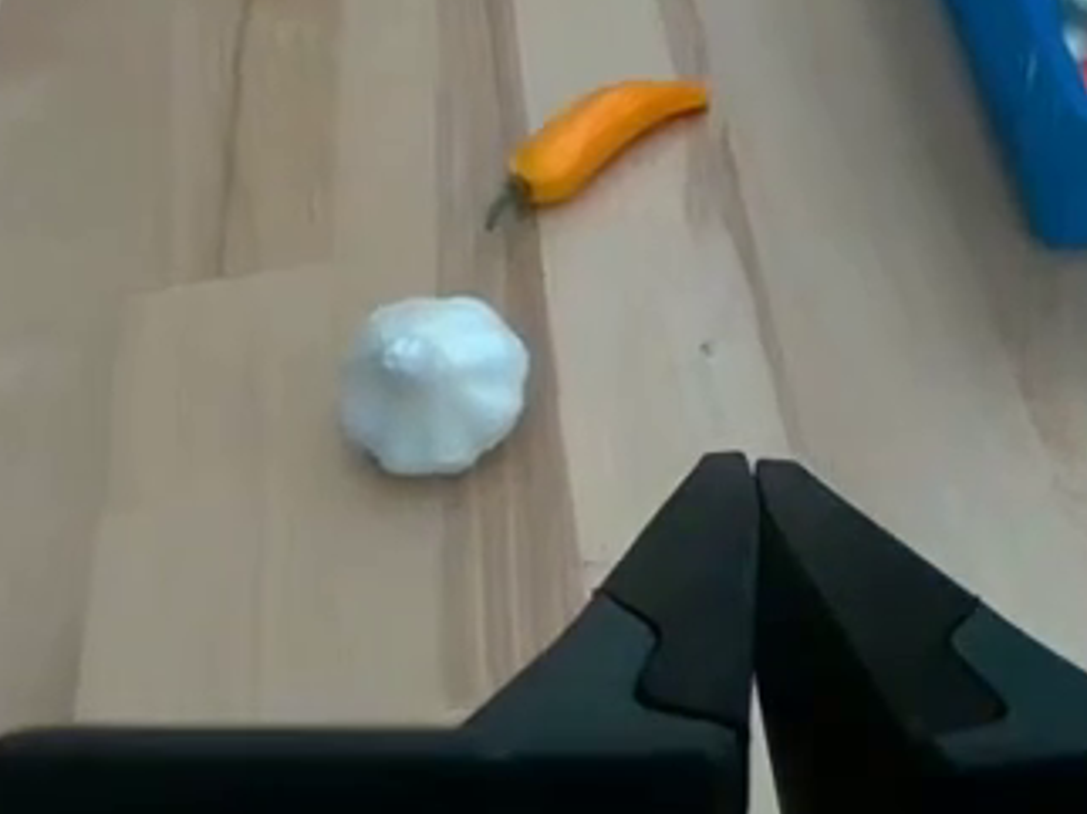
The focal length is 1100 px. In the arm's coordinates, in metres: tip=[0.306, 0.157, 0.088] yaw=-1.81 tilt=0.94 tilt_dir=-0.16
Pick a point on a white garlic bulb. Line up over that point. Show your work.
White garlic bulb: pixel (433, 383)
Where the gripper would land: (783, 723)
Gap right in the image: about -0.060 m
Gap up in the image: about 0.054 m
Image right, in the arm's axes = (cos(yaw), sin(yaw)) = (cos(-1.81), sin(-1.81)) = (-0.237, -0.972)
Image up, in the arm's axes = (-sin(yaw), cos(yaw)) = (0.972, -0.237)
Move = gap right * image right + gap up * image up = -0.060 * (-0.237, -0.972) + 0.054 * (0.972, -0.237) = (0.067, 0.046) m
Goal = tip + move = (0.306, 0.157) + (0.067, 0.046) = (0.373, 0.203) m
Length of the move = sqrt(0.067^2 + 0.046^2) = 0.081 m
Lined up to begin with (within 0.02 m)? 0.081 >= 0.02, so no
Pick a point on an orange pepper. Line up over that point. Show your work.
Orange pepper: pixel (602, 130)
Where the gripper would land: (783, 723)
Gap right in the image: about -0.032 m
Gap up in the image: about 0.127 m
Image right, in the arm's axes = (cos(yaw), sin(yaw)) = (cos(-1.81), sin(-1.81)) = (-0.237, -0.972)
Image up, in the arm's axes = (-sin(yaw), cos(yaw)) = (0.972, -0.237)
Move = gap right * image right + gap up * image up = -0.032 * (-0.237, -0.972) + 0.127 * (0.972, -0.237) = (0.131, 0.001) m
Goal = tip + move = (0.306, 0.157) + (0.131, 0.001) = (0.437, 0.158) m
Length of the move = sqrt(0.131^2 + 0.001^2) = 0.131 m
Lined up to begin with (within 0.02 m)? 0.131 >= 0.02, so no
